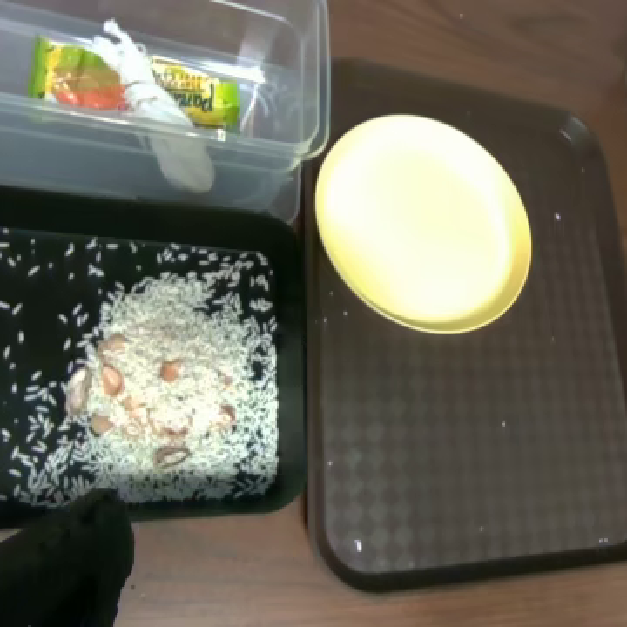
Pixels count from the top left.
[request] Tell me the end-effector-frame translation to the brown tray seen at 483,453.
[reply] 0.077m right; 0.207m down; 0.263m forward
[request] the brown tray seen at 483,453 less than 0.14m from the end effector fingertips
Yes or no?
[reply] No
